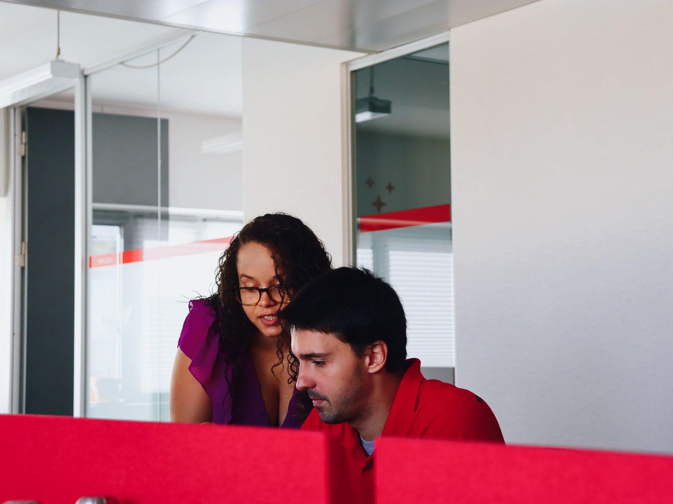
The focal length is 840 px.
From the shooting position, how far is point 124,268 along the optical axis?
513 cm

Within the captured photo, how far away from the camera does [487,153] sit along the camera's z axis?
3.24 metres

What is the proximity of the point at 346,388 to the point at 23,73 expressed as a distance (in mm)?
3153

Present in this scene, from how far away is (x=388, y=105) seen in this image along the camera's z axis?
12.4ft

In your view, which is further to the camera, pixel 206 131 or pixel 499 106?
pixel 206 131

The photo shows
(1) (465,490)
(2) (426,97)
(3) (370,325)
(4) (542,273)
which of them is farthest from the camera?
(2) (426,97)

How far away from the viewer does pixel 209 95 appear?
4.68 m

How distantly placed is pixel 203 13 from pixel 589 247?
5.26 feet

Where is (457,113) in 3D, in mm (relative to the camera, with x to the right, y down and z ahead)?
(485, -552, 3353)

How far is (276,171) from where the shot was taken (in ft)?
13.9

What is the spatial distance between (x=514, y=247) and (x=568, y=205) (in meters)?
0.27

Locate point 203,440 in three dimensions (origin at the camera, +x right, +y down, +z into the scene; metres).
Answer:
(-0.17, 0.24, 1.07)

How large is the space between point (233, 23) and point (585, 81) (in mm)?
1305

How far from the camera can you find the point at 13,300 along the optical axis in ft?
20.1

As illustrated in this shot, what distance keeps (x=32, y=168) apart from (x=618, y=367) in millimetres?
4643

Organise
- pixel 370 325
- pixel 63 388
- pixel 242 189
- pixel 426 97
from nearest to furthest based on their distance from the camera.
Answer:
1. pixel 370 325
2. pixel 426 97
3. pixel 242 189
4. pixel 63 388

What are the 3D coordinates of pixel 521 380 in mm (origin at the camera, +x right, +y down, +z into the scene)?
(685, 477, 3103)

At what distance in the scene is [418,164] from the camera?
11.9ft

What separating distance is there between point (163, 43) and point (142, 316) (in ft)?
5.25

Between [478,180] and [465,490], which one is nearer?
[465,490]

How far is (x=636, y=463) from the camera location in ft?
2.48

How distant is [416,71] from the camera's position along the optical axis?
362 centimetres

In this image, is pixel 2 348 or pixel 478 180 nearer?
pixel 478 180
